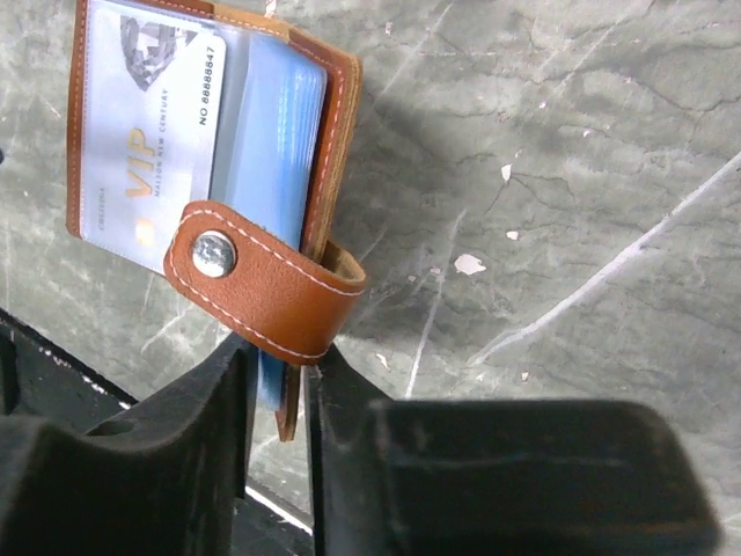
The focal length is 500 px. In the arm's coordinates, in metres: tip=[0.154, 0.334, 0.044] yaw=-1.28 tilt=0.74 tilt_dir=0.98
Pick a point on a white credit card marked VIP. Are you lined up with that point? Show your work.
White credit card marked VIP: at (153, 70)
Where the gripper would land if it went straight down: (335, 301)
Gap right in the picture ≈ -0.061 m
Gap up in the picture ≈ 0.077 m
Picture right, in the arm's axes = (cos(yaw), sin(yaw)) = (cos(-1.28), sin(-1.28)) = (0.287, -0.958)
Picture up, in the arm's axes = (-sin(yaw), cos(yaw)) = (0.958, 0.287)
Move = gap right × picture right + gap up × picture up = -0.061 × (0.287, -0.958) + 0.077 × (0.958, 0.287) = (0.056, 0.081) m
Goal = tip + move = (0.154, 0.334) + (0.056, 0.081) = (0.210, 0.415) m
Length of the move = √(0.056² + 0.081²) = 0.098 m
Lined up (within 0.02 m)? 0.098 ≥ 0.02, so no
